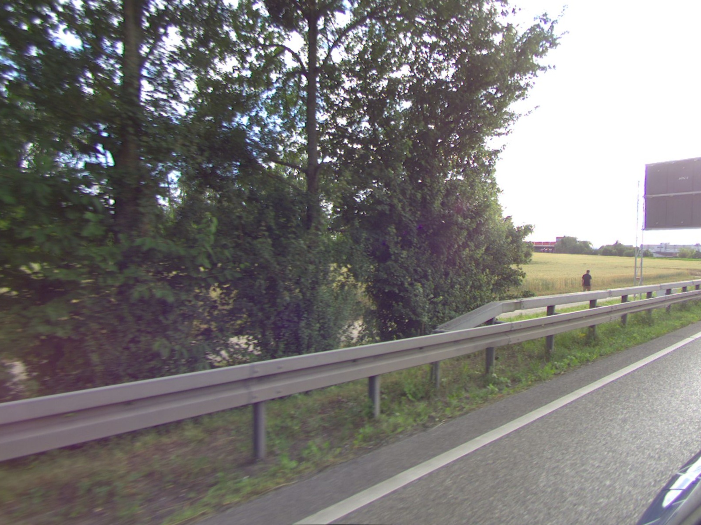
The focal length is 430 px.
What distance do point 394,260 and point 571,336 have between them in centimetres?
411

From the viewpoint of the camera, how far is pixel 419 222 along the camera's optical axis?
26.7ft

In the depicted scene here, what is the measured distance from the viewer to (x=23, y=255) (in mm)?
5159

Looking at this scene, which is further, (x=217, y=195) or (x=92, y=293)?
(x=217, y=195)

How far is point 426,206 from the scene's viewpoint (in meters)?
8.24

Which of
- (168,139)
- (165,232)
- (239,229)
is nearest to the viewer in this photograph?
(168,139)

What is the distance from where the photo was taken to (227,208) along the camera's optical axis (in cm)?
675

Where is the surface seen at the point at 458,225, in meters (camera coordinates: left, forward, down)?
(-2.02, 8.20, -0.67)

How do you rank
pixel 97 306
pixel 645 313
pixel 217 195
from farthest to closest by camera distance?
pixel 645 313 → pixel 217 195 → pixel 97 306

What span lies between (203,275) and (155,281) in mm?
578

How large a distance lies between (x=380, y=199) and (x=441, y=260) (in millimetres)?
1915

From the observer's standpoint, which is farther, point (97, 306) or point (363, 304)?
point (363, 304)

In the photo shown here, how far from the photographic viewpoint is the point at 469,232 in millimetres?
9146

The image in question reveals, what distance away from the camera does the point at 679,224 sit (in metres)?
24.0

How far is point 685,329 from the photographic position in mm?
9664

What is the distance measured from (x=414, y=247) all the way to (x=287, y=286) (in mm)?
3334

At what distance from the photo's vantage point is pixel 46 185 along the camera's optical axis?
13.4 feet

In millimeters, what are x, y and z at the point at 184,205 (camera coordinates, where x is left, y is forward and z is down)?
(2269, 5884, -748)

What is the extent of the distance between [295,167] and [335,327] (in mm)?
8375

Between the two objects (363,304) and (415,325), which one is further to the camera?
(415,325)

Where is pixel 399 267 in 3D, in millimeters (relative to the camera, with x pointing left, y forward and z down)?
(-867, 7747, 85)

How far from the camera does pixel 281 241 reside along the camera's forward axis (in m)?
6.44

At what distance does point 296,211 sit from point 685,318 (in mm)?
11348
